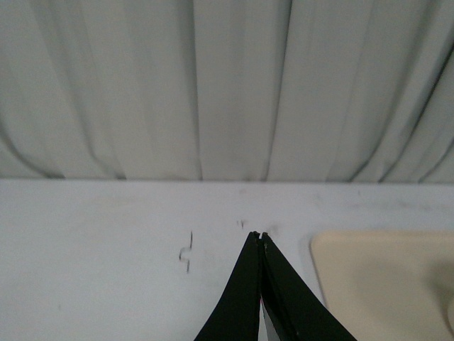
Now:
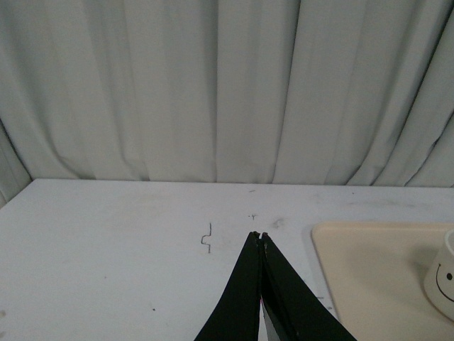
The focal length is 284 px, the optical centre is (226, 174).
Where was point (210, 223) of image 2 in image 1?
[191, 232]
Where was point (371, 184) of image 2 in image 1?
[380, 180]
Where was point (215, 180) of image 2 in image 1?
[200, 177]
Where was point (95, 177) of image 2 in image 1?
[64, 176]
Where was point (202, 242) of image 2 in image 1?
[180, 257]
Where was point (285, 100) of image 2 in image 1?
[280, 85]
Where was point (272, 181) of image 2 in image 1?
[265, 178]
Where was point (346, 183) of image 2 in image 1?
[351, 180]
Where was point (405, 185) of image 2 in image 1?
[419, 181]
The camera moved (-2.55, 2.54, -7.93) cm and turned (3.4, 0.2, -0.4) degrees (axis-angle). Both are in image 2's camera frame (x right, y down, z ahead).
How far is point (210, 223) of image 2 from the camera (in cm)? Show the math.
Match in image 1: (191, 232)
Lens distortion: small
With the camera's turn undone = (191, 232) rotated by (-3.4, -0.2, 0.4) degrees = (189, 250)
Disparity in y = 250 - 223 = 27 px
Pixels from centre = 250 - 174 = 76 px
Depth = (focal length · move down - pixels from centre · move ahead) / disparity = (284 · 2.54 - 76 · (-7.93)) / 27 = (721.36 - (-602.68)) / 27 = 1324.04 / 27 = 49.0 cm
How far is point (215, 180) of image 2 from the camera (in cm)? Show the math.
Match in image 1: (200, 177)
Lens distortion: small
With the camera's turn undone = (200, 177) rotated by (-3.4, -0.2, 0.4) degrees = (199, 194)
Disparity in x = 199 - 215 = -16 px
Pixels from centre = 199 - 226 = -27 px
Depth = (focal length · move right - pixels from centre · move ahead) / disparity = (284 · (-2.55) - (-27) · (-7.93)) / (-16) = (-724.2 - 214.11) / (-16) = -938.31 / (-16) = 58.6 cm
